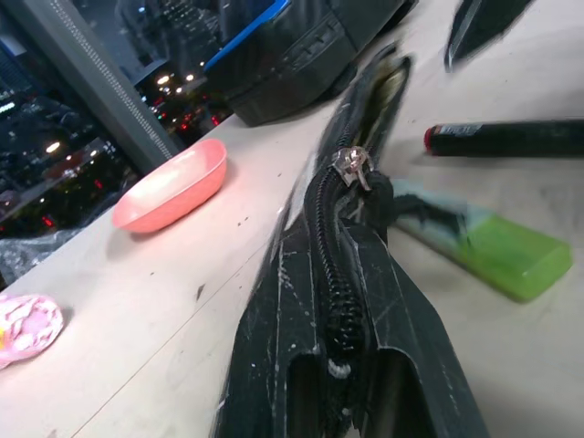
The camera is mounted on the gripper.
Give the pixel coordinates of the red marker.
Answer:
<512, 137>
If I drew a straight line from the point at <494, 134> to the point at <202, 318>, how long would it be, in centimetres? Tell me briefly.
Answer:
Roughly 20.5 centimeters.
